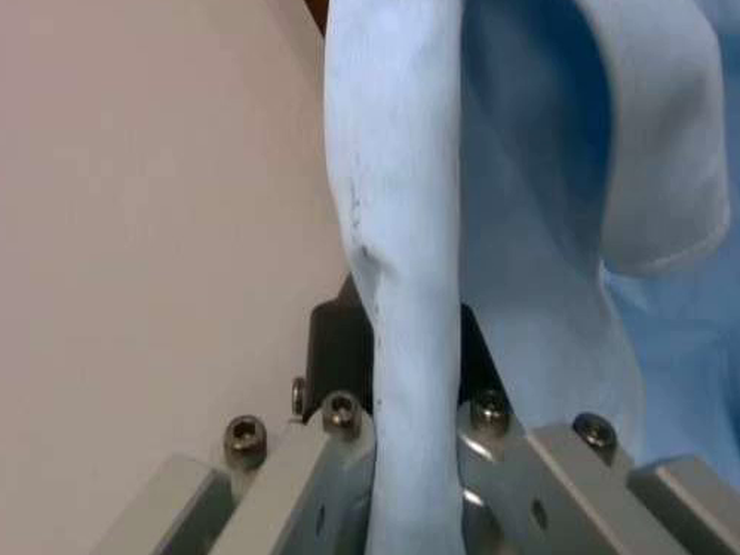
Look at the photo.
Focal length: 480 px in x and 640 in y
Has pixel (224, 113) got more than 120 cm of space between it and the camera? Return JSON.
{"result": false}
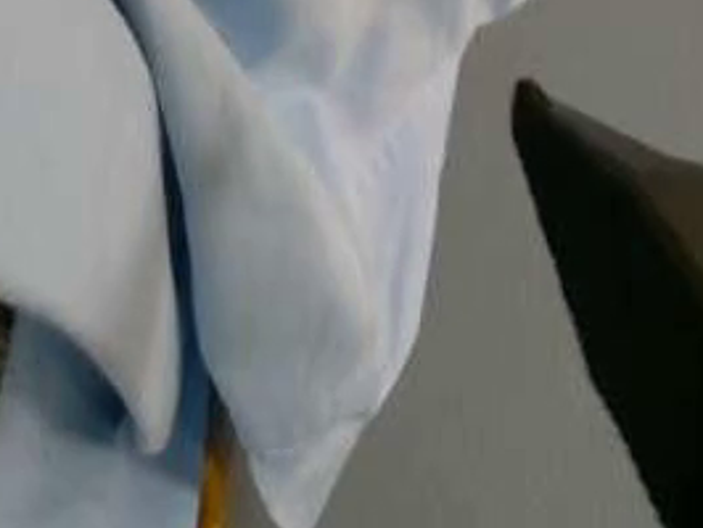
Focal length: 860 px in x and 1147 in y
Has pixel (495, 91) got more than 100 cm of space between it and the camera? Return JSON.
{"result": false}
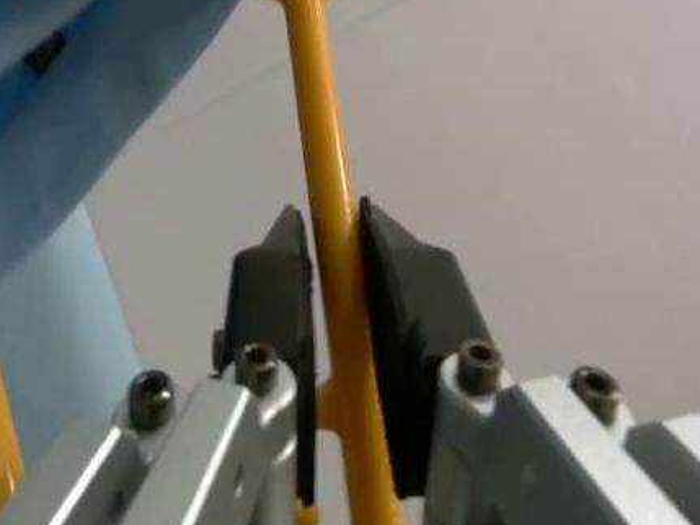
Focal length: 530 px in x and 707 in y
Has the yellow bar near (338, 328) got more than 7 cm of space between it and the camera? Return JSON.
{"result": true}
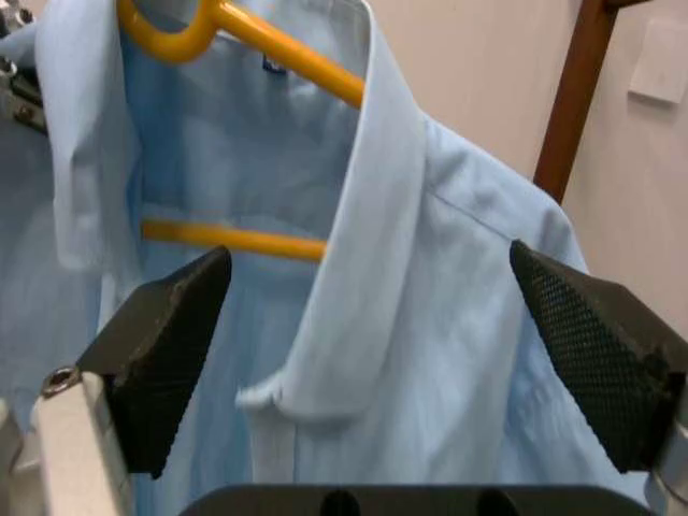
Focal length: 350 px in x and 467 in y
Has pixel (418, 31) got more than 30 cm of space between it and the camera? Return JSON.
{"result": true}
